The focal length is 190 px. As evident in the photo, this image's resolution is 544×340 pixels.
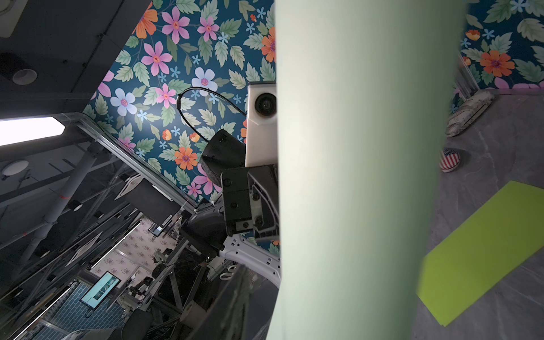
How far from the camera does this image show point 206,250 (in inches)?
18.28

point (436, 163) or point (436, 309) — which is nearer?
point (436, 163)

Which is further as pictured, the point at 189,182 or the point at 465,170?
the point at 189,182

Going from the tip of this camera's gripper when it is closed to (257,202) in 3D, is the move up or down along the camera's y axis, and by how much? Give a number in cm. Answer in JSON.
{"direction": "up", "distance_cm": 2.1}

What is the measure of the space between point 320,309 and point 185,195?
0.84 m

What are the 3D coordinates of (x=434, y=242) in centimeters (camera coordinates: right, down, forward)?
(35.5, 16.6, 44.0)

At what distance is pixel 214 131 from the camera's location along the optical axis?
72.1 cm

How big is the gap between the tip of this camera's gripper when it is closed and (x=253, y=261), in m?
0.42

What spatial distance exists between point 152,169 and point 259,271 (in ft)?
1.90

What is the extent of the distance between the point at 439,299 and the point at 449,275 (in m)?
0.05

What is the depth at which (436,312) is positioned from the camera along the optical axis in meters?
0.36

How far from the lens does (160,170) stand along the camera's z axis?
75.8 centimetres

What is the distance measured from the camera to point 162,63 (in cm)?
64.6

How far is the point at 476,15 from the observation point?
0.51 metres

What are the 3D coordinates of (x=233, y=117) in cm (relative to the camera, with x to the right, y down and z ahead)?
(-17.5, -16.7, 70.8)

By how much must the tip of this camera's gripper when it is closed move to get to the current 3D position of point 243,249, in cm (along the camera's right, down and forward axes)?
(-9.6, 14.7, 38.8)

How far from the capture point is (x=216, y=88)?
0.68m

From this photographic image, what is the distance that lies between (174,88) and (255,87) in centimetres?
65.0

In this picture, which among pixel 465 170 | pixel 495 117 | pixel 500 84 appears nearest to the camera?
pixel 465 170

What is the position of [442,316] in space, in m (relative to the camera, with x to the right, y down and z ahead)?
(0.296, 0.260, 0.350)

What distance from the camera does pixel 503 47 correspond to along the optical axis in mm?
508

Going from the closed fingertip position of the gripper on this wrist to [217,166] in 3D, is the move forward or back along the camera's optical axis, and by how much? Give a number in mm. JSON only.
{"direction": "forward", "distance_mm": 162}

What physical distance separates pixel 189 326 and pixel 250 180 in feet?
12.67

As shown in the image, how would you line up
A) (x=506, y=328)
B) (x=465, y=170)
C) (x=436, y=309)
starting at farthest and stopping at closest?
(x=465, y=170) → (x=436, y=309) → (x=506, y=328)

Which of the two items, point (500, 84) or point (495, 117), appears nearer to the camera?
point (495, 117)

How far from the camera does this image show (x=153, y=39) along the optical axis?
0.62 meters

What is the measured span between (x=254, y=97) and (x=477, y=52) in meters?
0.79
